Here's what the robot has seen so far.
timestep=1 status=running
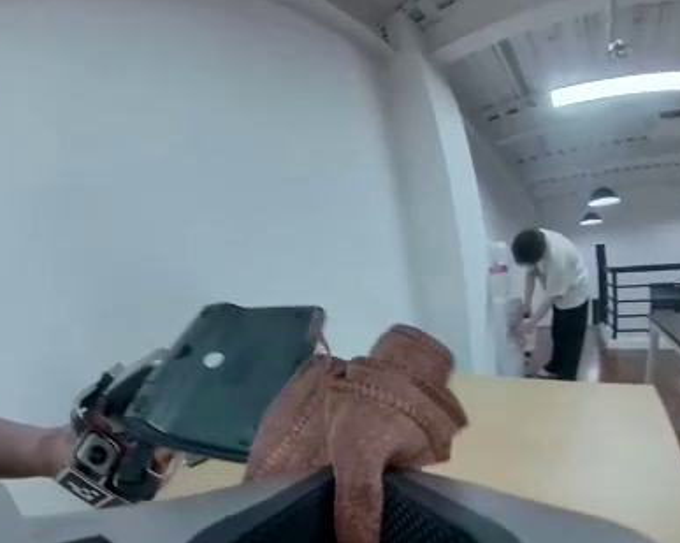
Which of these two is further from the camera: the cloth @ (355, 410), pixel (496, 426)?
pixel (496, 426)

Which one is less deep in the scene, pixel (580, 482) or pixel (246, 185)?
pixel (580, 482)

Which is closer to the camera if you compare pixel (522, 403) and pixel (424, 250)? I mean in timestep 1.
pixel (522, 403)

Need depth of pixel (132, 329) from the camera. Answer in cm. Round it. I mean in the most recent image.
57

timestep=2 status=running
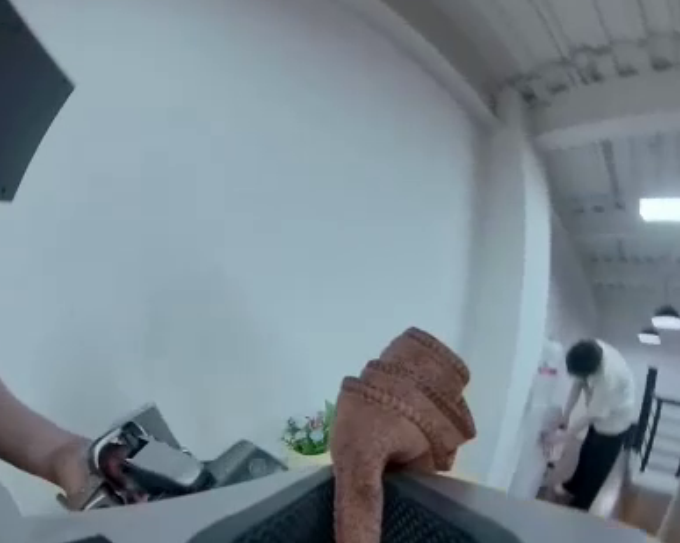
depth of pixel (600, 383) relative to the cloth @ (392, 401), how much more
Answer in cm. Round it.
109

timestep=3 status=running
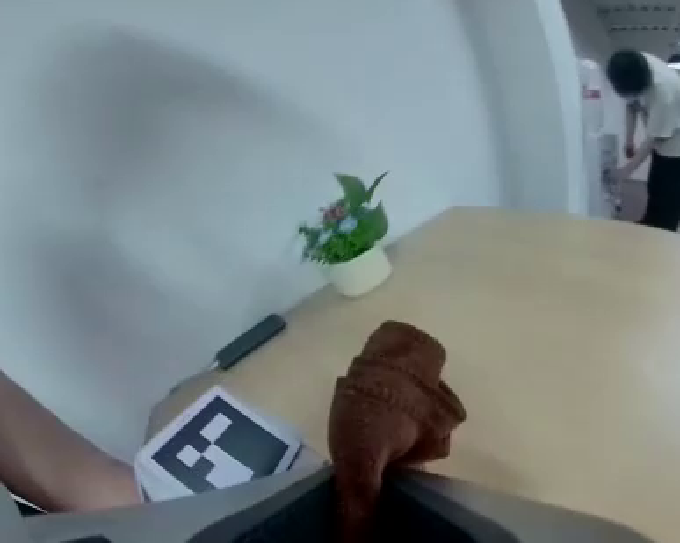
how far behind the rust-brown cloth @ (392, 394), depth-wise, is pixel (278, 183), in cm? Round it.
48

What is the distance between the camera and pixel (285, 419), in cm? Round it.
32

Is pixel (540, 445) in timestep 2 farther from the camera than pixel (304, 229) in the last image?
Yes

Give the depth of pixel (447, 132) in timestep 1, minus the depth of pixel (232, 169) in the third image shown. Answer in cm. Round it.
101

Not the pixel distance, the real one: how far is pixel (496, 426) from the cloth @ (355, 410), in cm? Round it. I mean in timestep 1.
61

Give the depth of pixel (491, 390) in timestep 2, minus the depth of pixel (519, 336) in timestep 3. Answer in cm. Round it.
87

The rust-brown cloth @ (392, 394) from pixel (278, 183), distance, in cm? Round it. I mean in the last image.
55

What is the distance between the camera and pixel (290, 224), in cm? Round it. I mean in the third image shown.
59

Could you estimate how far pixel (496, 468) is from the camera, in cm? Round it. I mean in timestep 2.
103

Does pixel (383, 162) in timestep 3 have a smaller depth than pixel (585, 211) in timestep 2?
Yes

